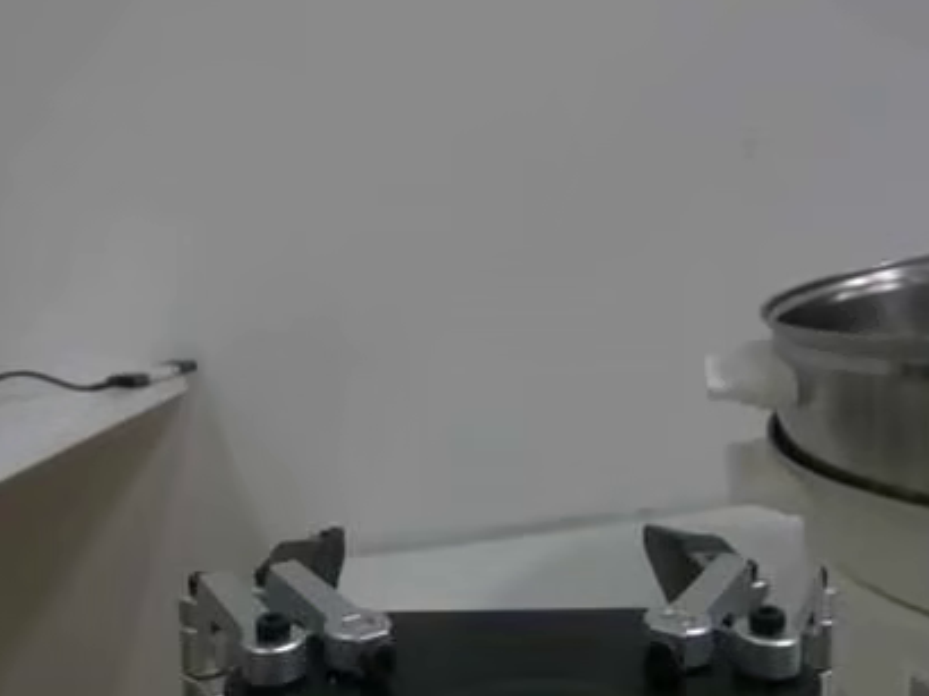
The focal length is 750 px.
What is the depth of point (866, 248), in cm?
64.7
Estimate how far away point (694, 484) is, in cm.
71.3
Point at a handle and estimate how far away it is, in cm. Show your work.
Location: (751, 377)
Endpoints: (705, 375), (794, 375)
Apparent size = 794 - 705 = 89 px
Real size: about 4.7 cm
Depth = focal length * real size / apparent size = 750 * 4.7 / 89 = 39.6 cm
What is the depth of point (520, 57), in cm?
65.6
